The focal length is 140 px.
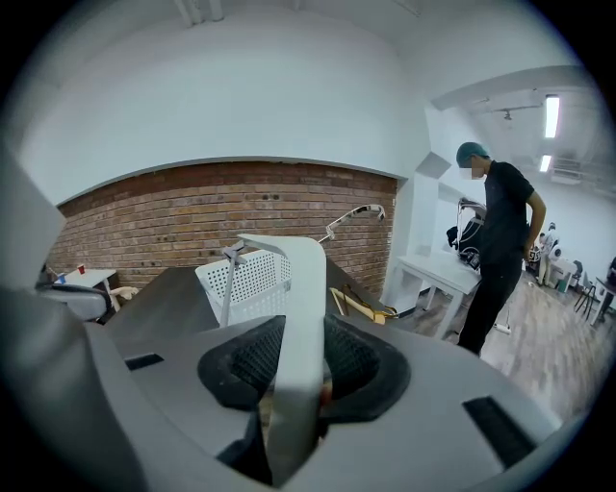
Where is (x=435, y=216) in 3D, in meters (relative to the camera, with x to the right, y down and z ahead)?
(1.276, -0.268, 1.136)

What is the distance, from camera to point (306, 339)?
10.0 centimetres

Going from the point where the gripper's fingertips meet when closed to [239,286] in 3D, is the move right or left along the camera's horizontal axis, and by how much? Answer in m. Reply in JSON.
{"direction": "left", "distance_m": 0.241}

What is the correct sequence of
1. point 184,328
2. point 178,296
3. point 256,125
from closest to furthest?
point 184,328
point 178,296
point 256,125

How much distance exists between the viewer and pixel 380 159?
0.922 metres

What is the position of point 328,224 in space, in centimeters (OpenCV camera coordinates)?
(17.5, -14.7, 108.1)

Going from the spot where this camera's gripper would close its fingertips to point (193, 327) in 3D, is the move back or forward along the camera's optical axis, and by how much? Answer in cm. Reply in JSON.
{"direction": "forward", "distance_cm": 30.2}

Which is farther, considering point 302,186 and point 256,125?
point 302,186

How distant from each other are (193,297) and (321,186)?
3.346 ft

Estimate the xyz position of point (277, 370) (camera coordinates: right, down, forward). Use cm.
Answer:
(-2.1, 9.6, 8.8)

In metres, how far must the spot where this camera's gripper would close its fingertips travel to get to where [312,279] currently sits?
0.034

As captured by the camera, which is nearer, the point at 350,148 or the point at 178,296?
the point at 178,296

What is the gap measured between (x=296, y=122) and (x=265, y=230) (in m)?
0.718

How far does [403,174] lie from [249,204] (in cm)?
122.8

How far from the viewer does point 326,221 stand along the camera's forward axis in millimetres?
1072

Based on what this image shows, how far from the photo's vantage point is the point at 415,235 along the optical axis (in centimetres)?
112.1

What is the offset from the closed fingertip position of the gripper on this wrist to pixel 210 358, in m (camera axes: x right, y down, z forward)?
(-0.031, -0.007, -0.064)

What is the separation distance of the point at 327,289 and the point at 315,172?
776mm

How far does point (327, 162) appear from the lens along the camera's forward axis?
864 millimetres

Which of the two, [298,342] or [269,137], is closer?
[298,342]

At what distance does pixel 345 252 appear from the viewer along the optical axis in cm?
118.2

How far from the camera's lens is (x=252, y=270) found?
21.62 inches

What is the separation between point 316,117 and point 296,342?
1.083m

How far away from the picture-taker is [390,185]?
1154 millimetres

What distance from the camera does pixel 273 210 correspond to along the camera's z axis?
951 mm

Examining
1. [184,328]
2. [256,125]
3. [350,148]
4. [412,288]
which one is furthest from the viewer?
[412,288]

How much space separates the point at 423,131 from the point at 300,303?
4.825 feet
